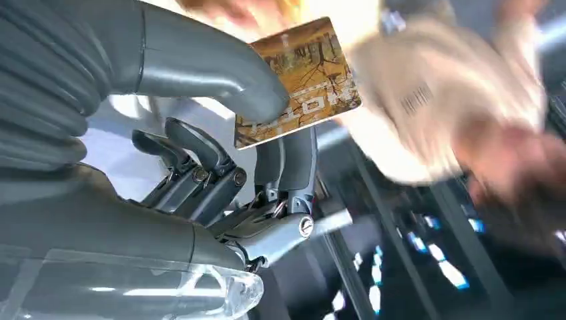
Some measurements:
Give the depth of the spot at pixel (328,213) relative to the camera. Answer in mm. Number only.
988
